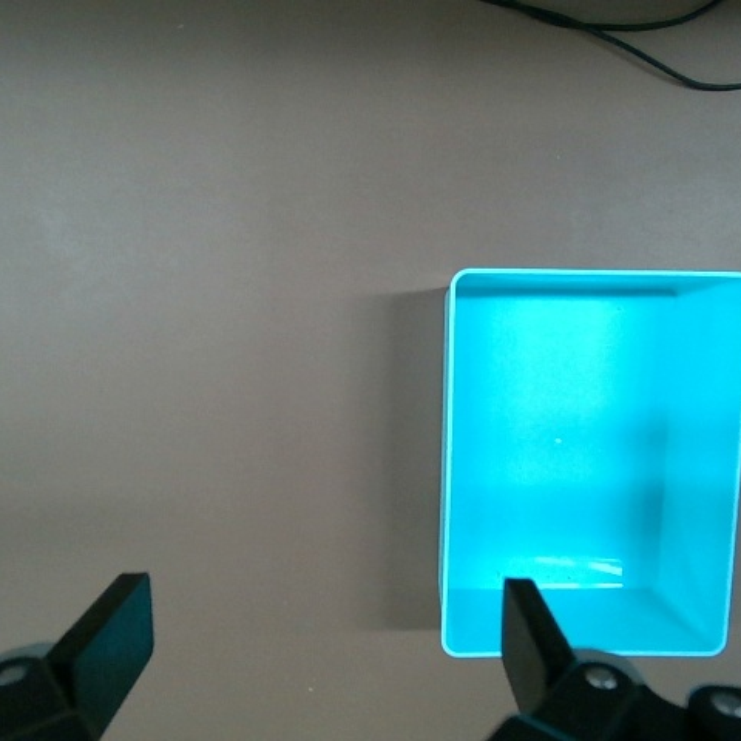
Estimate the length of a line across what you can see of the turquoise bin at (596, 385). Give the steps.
Physical size ≈ 25.6 cm
Opposite edges: (444, 460), (740, 468)
Size in the image = √((740 − 444)² + (468 − 460)²) = 296 px
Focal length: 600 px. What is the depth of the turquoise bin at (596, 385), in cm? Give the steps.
Depth = focal length × physical size / size in the image = 600 × 25.6 / 296 = 51.9 cm
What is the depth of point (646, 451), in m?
0.58
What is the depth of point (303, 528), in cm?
58.9
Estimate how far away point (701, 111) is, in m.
0.55
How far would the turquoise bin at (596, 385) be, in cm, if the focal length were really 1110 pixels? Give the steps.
Depth = focal length × physical size / size in the image = 1110 × 25.6 / 296 = 96.0 cm
